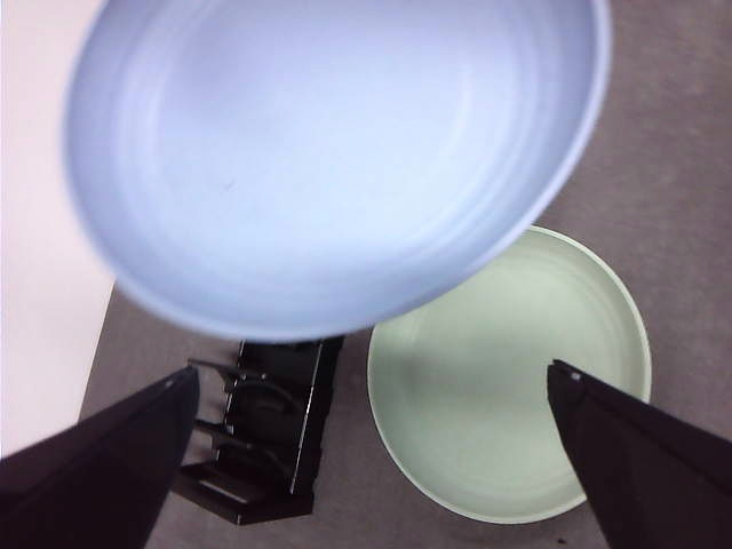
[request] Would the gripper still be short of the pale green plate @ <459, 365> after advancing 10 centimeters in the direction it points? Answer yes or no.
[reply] yes
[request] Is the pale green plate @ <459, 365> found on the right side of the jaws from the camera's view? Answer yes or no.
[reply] yes
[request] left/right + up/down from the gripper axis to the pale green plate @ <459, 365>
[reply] 6.4 centimeters right, 13.0 centimeters down
